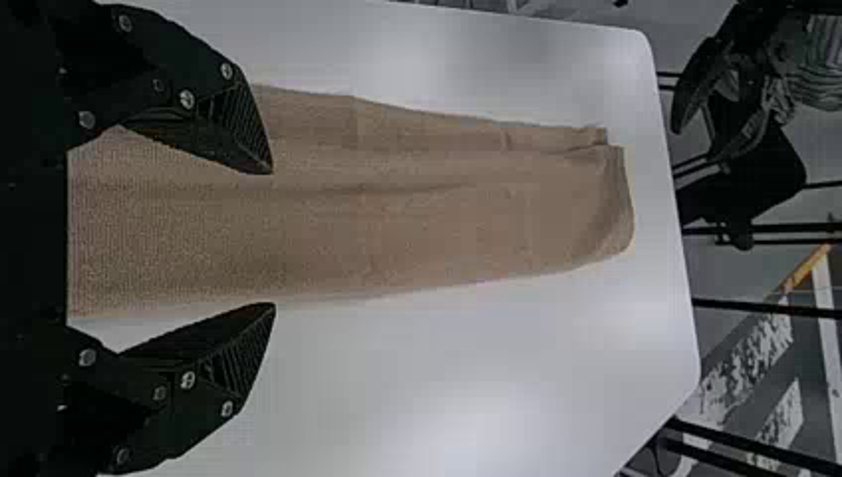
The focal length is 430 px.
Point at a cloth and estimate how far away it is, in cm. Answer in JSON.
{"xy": [410, 201], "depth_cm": 39.6}
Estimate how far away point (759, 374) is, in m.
3.14
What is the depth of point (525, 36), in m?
0.51
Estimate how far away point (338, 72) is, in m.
0.37
